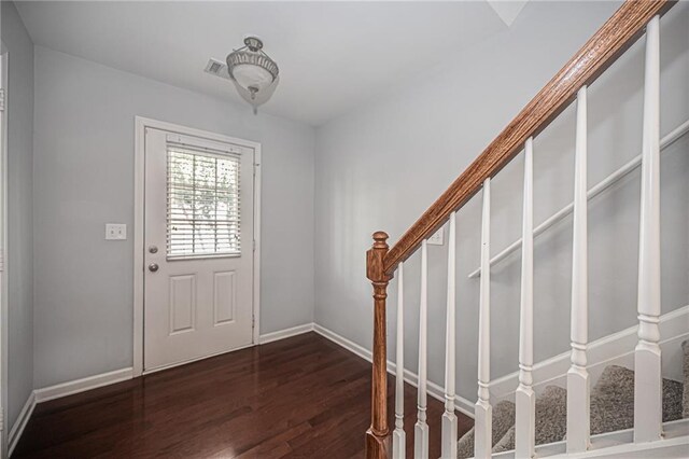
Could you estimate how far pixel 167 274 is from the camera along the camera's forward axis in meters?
2.43

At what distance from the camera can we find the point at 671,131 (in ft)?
3.84

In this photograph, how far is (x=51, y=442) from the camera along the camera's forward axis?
5.26 ft

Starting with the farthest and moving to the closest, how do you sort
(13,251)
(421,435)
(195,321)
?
(195,321) > (13,251) > (421,435)

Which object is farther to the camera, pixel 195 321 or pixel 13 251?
pixel 195 321

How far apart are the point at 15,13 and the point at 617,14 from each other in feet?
9.08

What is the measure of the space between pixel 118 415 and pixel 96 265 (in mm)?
1066

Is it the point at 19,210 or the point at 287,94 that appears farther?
the point at 287,94

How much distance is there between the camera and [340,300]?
2.96 m

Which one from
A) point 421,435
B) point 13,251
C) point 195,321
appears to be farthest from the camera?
point 195,321

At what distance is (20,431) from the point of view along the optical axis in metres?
1.66

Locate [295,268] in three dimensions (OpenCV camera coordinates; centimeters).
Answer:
(-56, 45, 323)

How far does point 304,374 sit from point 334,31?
2522mm

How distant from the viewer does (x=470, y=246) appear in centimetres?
187

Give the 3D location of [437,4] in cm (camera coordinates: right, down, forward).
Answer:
(51, -123, 156)

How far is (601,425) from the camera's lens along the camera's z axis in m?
0.91

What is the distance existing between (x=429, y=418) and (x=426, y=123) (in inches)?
80.9

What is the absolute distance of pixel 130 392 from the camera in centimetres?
208

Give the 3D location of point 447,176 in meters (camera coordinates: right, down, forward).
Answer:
(0.73, -0.38, 2.00)

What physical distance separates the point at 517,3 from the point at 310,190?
7.70 ft

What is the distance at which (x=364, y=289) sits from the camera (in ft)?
8.77

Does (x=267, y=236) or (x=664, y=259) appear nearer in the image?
(x=664, y=259)

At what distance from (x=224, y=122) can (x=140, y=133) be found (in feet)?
2.29
